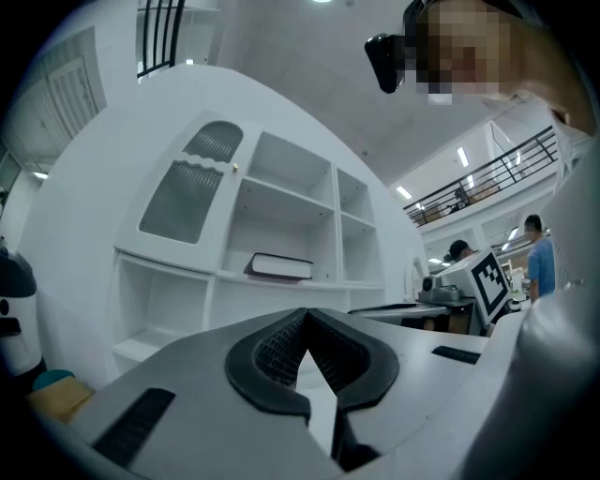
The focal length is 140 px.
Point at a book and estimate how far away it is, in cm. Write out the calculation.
Pixel: (278, 268)
Endpoints: (248, 263), (312, 271)
Span in pixels = √((312 - 248)² + (271 - 263)²) = 64 px
Real span ≈ 16.5 cm
Depth = focal length · real span / span in pixels = 140 · 16.5 / 64 = 36.1 cm
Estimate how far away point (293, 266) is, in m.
0.358
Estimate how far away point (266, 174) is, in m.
0.774
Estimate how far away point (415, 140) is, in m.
2.865
